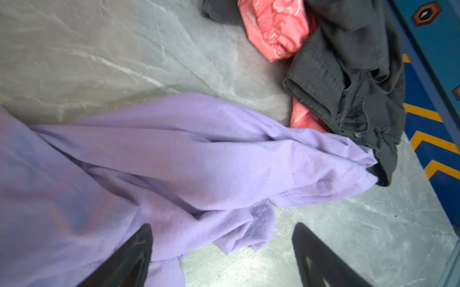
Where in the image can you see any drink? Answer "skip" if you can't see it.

skip

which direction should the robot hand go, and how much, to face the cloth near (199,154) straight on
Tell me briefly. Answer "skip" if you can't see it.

The move is 2.4 centimeters left and 0.5 centimeters up.

